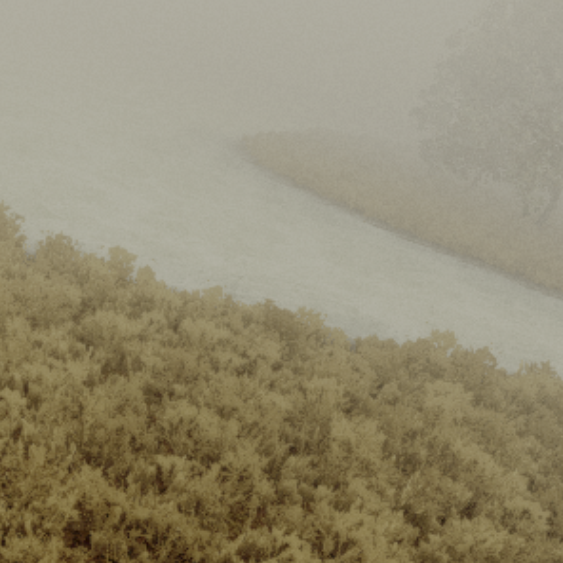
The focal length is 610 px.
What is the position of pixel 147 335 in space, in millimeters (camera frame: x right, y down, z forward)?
(-1920, 779, 8427)

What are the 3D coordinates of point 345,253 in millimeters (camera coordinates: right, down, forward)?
(1689, -703, 18520)

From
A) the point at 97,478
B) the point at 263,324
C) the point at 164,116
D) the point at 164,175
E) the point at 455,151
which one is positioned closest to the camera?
the point at 97,478

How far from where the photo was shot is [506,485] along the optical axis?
313 inches

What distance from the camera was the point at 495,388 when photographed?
414 inches

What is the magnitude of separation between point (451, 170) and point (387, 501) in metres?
31.4

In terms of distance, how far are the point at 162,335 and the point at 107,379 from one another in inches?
64.5

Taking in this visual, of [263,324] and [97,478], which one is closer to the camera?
[97,478]

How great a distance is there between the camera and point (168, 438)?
21.0 feet

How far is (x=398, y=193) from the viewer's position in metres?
29.0

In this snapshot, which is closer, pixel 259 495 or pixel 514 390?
pixel 259 495

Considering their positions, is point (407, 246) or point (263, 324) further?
point (407, 246)

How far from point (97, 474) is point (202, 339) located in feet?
12.0

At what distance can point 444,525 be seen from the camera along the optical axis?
22.1 feet

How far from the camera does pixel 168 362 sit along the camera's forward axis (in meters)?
7.59

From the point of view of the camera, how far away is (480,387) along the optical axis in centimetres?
1039

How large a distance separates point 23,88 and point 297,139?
1656 cm

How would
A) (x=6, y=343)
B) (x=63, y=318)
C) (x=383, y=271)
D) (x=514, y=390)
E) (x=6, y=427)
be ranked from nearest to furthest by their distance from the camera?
(x=6, y=427) → (x=6, y=343) → (x=63, y=318) → (x=514, y=390) → (x=383, y=271)

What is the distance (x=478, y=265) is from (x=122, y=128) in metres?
14.8

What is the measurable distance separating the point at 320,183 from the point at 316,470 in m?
19.7

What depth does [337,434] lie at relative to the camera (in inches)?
279
